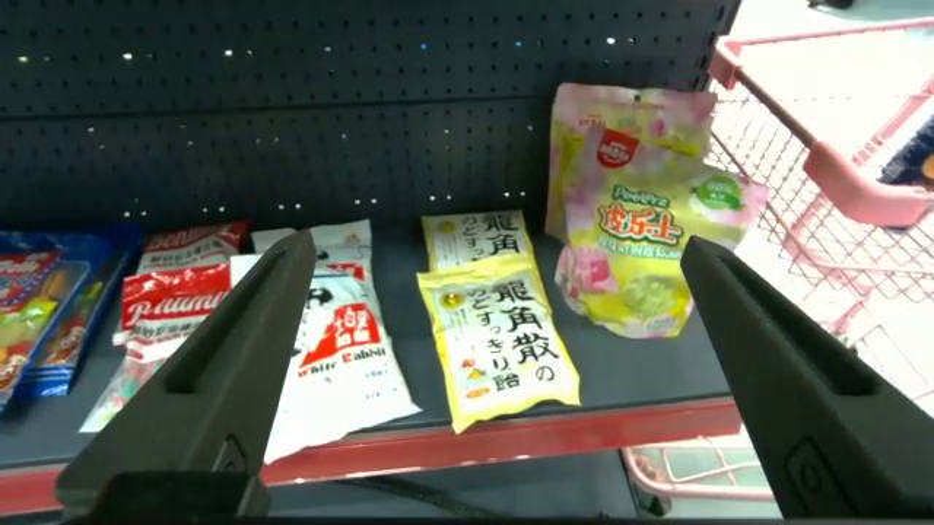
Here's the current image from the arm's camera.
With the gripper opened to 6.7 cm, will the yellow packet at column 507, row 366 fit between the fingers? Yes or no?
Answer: no
